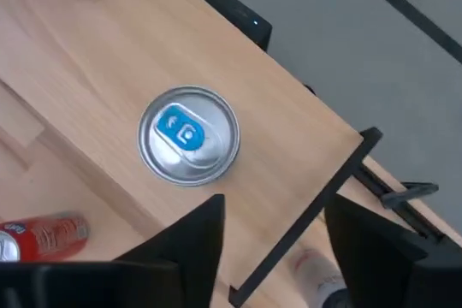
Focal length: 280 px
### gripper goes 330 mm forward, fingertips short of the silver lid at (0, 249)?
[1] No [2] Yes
1

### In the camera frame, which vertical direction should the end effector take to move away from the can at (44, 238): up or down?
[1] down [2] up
2

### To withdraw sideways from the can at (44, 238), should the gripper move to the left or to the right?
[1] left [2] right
2

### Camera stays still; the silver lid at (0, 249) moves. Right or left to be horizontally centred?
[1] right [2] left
1

